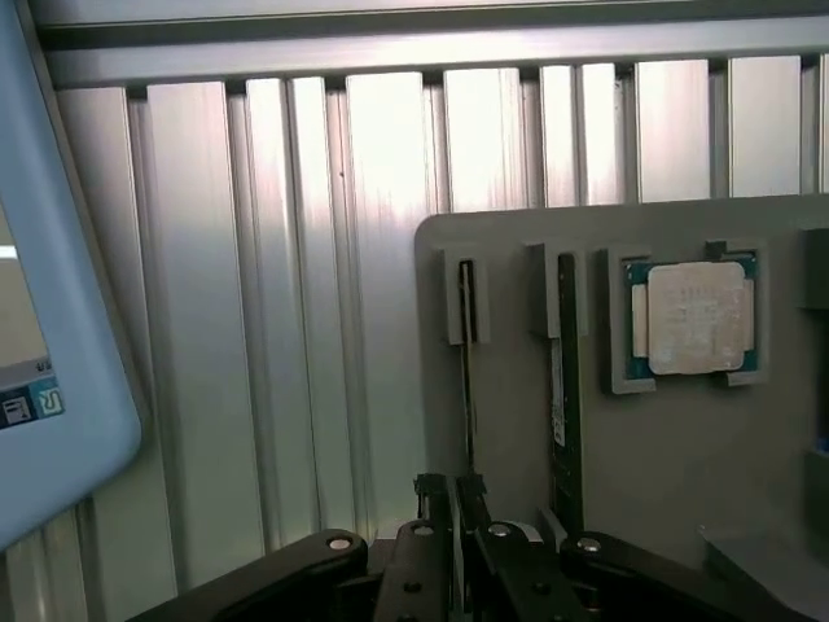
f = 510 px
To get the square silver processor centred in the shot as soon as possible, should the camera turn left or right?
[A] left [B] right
[B]

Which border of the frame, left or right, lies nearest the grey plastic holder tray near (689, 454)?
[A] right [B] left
[A]

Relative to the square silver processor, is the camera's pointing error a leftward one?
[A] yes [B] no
[A]

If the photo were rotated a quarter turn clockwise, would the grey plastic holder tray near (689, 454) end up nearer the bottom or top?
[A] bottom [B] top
[A]

